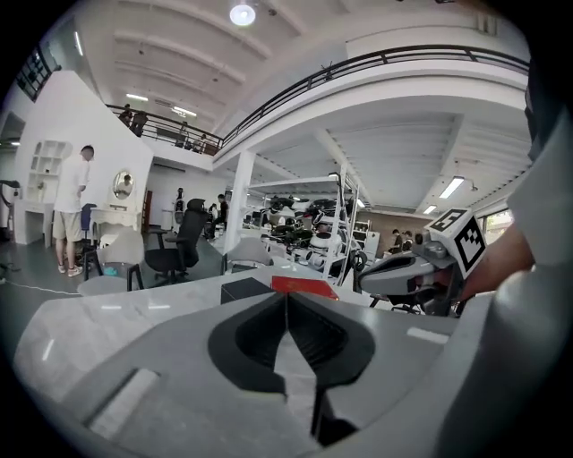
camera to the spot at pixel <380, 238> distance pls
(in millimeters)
~5050 millimeters

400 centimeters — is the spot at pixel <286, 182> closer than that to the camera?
Yes

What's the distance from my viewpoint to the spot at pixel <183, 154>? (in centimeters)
~348.9 centimeters

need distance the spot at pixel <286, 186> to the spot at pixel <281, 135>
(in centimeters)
~87.0 centimeters

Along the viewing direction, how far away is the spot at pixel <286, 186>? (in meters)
~1.991 meters

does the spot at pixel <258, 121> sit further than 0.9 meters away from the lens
Yes

